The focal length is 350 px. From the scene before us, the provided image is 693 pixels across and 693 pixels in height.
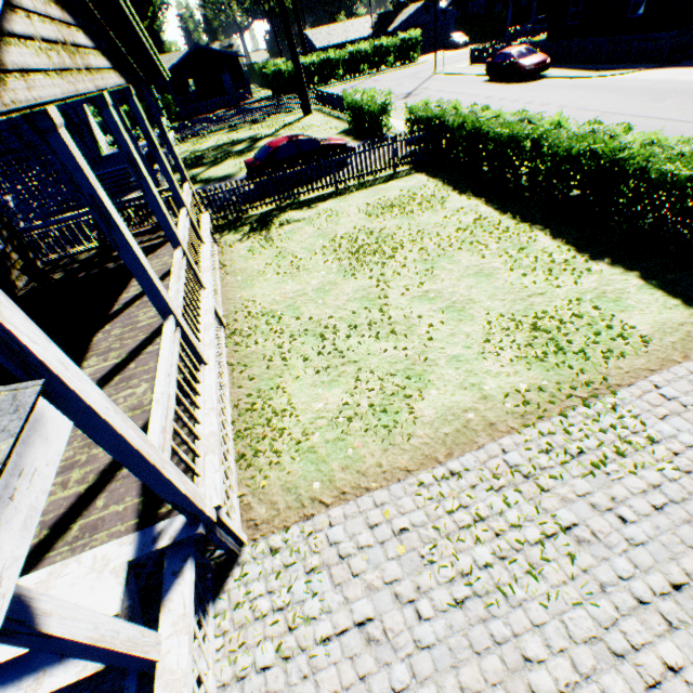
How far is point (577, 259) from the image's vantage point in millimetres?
7598

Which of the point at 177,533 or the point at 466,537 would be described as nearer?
the point at 177,533

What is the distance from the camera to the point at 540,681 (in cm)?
309

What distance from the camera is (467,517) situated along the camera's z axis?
4184 millimetres

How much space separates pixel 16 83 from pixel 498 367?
6531mm

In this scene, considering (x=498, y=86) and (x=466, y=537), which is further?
(x=498, y=86)

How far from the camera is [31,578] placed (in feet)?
11.4

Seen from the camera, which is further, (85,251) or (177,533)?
(85,251)

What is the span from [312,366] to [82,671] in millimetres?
4642

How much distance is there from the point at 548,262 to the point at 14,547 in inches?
348

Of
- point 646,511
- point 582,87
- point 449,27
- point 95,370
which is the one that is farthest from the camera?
point 449,27

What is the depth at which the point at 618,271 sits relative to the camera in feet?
23.1

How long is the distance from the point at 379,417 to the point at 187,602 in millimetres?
3243

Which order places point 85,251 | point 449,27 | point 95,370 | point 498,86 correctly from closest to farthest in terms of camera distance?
point 95,370, point 85,251, point 498,86, point 449,27

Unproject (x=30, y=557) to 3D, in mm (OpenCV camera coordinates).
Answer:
(-3402, 2270, 3734)

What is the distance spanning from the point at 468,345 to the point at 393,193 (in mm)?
8300

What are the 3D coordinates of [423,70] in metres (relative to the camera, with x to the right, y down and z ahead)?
(8.29, -29.50, 37.09)

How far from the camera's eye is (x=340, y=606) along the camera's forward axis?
12.3ft

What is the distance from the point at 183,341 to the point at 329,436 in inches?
103

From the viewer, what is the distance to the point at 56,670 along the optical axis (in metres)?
3.03

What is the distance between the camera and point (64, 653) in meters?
2.30

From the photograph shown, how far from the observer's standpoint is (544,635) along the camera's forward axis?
3305 millimetres

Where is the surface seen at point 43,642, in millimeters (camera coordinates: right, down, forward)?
(-1858, 1818, 2127)
